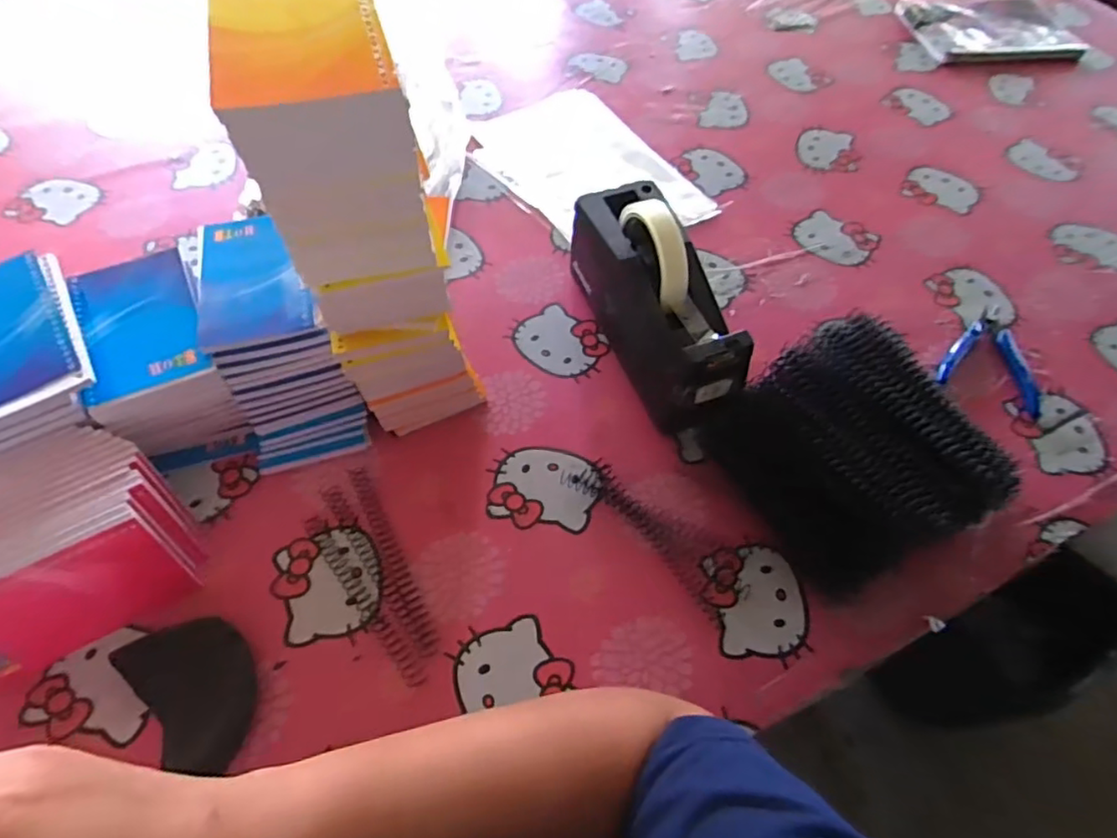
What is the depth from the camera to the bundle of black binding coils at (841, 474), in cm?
44.9
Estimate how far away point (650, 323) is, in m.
0.472
